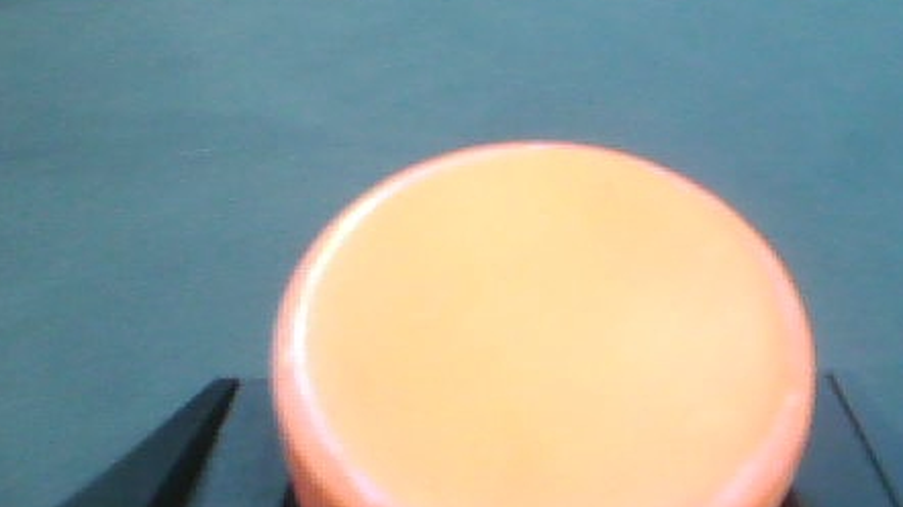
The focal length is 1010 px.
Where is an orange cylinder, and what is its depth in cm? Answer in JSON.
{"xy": [544, 385], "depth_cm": 8.7}
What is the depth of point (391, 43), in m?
0.67
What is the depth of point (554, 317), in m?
0.09
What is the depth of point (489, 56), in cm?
65.9
